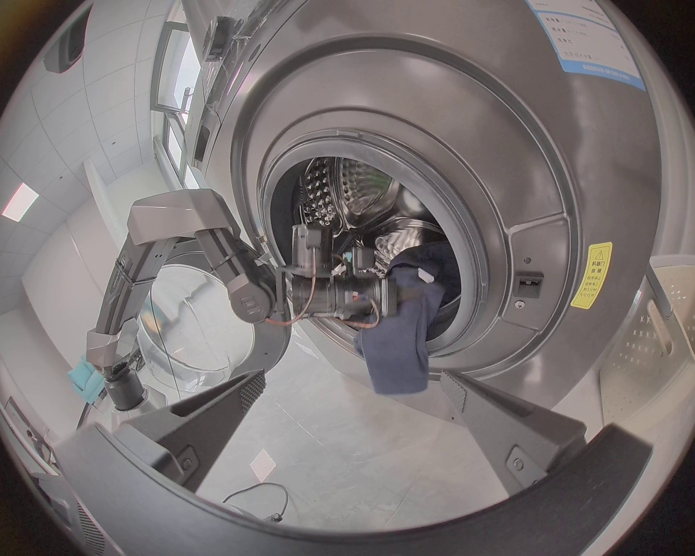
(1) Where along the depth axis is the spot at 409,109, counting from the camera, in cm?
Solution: Maybe 9.0 centimeters.
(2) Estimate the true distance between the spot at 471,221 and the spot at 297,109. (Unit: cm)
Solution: The distance is about 17.0 centimeters.
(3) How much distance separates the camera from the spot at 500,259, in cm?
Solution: Close to 11.5 centimeters.
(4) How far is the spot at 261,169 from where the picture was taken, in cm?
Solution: Looks like 20.9 centimeters.
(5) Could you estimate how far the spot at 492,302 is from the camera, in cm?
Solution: Somewhere near 13.7 centimeters.
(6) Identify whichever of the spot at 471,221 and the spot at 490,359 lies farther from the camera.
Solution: The spot at 490,359 is the farther one.
